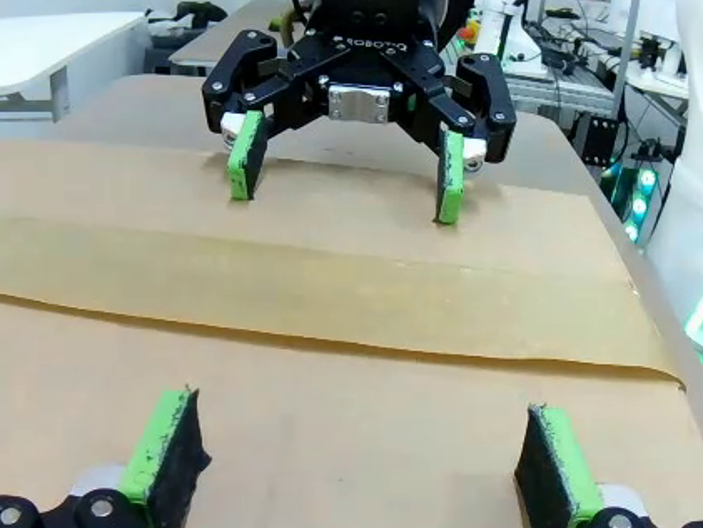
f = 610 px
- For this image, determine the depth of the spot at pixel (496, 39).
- About 1.50 m.
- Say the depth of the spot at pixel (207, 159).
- About 0.29 m.
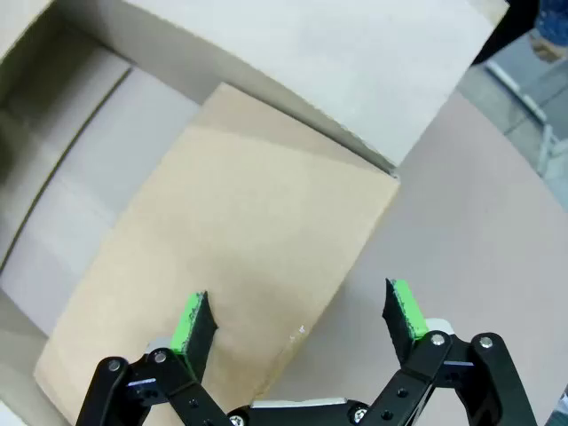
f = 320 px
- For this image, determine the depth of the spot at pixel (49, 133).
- About 0.23 m.
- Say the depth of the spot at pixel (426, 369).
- About 0.09 m.
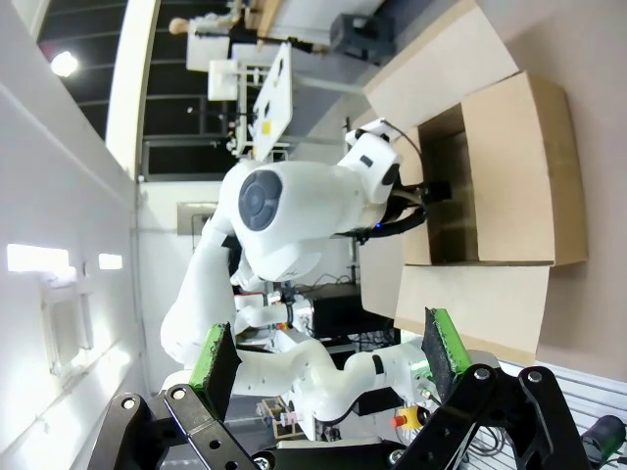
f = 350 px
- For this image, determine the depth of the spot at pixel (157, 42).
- About 4.10 m.
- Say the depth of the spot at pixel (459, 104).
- About 0.51 m.
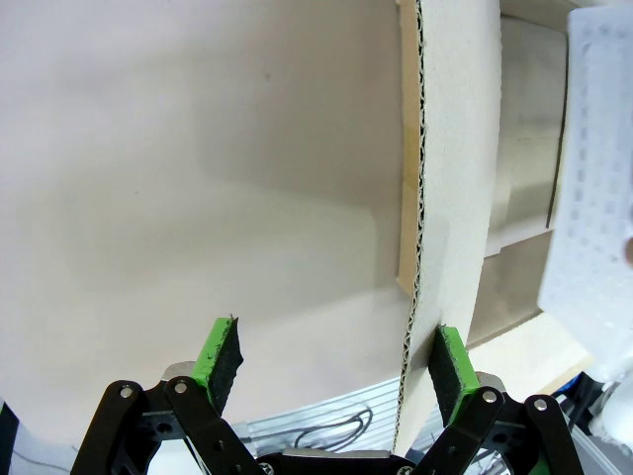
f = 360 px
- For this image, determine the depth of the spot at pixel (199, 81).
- About 0.21 m.
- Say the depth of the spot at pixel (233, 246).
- About 0.27 m.
